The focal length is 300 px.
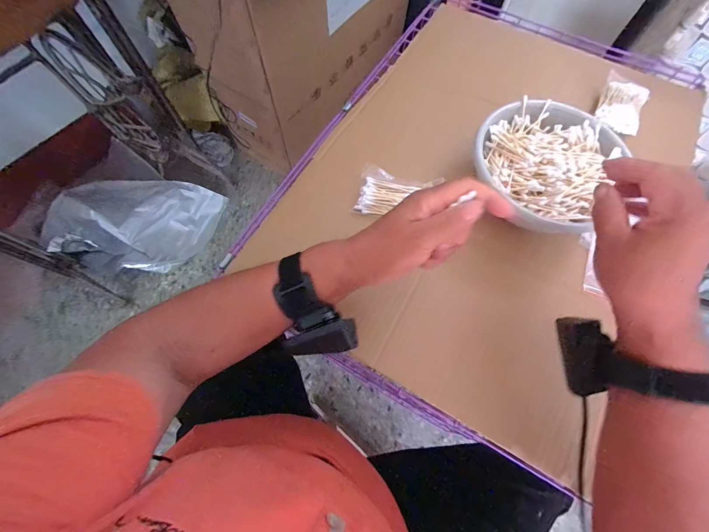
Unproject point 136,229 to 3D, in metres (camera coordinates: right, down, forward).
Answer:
(-0.632, -0.107, 0.872)

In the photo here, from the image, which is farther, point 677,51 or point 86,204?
point 86,204

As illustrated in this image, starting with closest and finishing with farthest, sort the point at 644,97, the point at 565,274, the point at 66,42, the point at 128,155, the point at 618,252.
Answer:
the point at 618,252, the point at 565,274, the point at 644,97, the point at 66,42, the point at 128,155

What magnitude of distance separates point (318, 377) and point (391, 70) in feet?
2.52

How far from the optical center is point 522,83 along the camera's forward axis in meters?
0.53

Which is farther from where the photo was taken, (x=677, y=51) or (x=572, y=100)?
(x=677, y=51)

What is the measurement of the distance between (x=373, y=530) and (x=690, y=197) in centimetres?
36.7

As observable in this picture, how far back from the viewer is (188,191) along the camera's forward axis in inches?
38.35

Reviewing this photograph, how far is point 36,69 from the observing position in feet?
2.06

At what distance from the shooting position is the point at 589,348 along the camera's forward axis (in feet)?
0.93

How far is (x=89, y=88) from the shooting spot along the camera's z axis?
84.4 centimetres

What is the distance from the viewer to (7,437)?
15.9 centimetres

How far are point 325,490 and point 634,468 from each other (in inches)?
10.07

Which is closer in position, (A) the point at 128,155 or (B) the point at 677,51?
(B) the point at 677,51

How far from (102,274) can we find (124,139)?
405 millimetres

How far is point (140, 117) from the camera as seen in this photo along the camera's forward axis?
836 mm

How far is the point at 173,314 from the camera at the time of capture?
0.847 feet

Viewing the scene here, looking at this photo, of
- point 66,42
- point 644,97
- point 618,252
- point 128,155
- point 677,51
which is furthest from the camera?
point 128,155

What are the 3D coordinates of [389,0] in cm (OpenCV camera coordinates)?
(11.4, -85.8, 97.3)

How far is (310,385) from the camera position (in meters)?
0.87

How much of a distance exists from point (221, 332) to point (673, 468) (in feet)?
1.20

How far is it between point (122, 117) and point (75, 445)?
92.9cm

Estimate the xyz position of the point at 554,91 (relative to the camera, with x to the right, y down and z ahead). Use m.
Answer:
(0.341, -0.297, 0.512)
